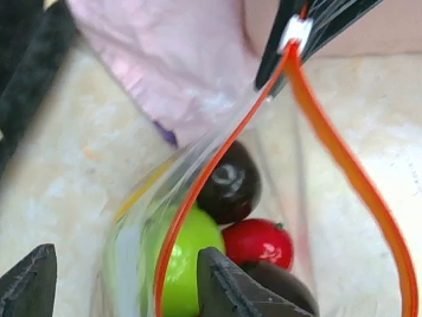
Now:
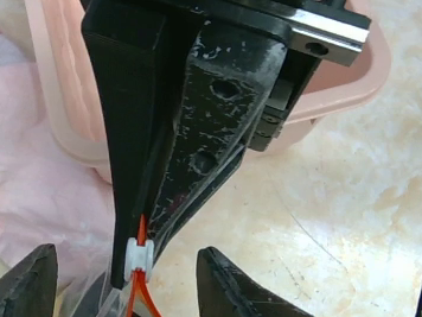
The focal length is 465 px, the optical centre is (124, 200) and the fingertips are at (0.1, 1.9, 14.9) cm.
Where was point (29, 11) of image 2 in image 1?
out of view
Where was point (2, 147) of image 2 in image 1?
out of view
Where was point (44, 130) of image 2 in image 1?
out of view
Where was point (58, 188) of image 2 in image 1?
[205, 40]
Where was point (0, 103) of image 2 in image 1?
out of view
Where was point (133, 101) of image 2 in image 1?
out of view
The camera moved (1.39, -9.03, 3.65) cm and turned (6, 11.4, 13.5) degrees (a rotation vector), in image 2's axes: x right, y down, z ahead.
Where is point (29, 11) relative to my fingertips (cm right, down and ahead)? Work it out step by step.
Match in image 1: out of view, so can't triangulate
Depth by eye ≈ 30.8 cm
Right of the camera = (x − centre x) × depth / focal length = (29 − 124) × 30.8 / 465 = -6.3 cm
Down from the camera = (y − centre y) × depth / focal length = (11 − 200) × 30.8 / 465 = -12.5 cm
From the fingertips = (right, down, depth) − fingertips = (-6.3, -12.5, 30.8) − (0.1, 1.9, 14.9) = (-6.4, -14.4, 15.9) cm
Between the fingers? no
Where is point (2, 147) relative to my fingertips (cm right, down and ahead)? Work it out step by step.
Match in image 1: out of view, so can't triangulate
Depth by eye ≈ 37.2 cm
Right of the camera = (x − centre x) × depth / focal length = (2 − 124) × 37.2 / 465 = -9.8 cm
Down from the camera = (y − centre y) × depth / focal length = (147 − 200) × 37.2 / 465 = -4.2 cm
From the fingertips = (right, down, depth) − fingertips = (-9.8, -4.2, 37.2) − (0.1, 1.9, 14.9) = (-9.9, -6.1, 22.3) cm
Between the fingers? no
